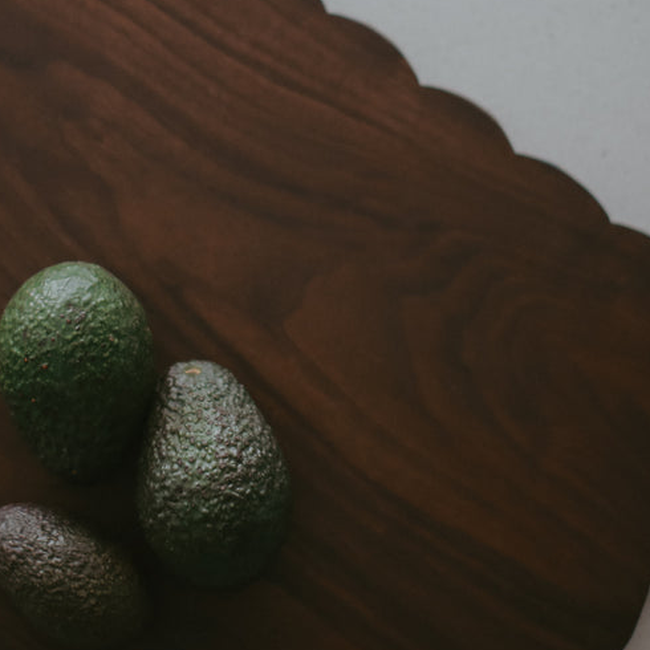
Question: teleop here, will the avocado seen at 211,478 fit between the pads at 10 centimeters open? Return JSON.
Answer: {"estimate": true}

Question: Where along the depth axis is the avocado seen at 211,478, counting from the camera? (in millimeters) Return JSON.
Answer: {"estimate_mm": 508}

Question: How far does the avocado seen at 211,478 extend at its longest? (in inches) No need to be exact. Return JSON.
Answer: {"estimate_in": 4}

